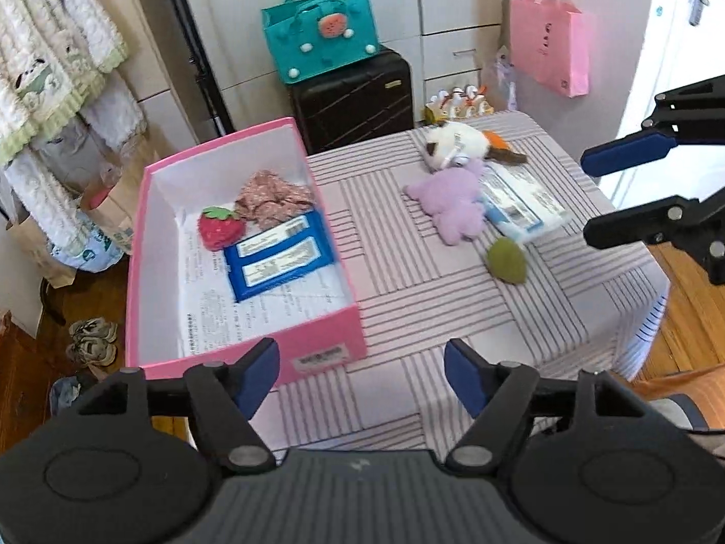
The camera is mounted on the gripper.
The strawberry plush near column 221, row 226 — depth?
It's roughly 46.0 centimetres from the lens.
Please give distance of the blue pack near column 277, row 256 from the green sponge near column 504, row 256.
The distance is about 25.8 centimetres.
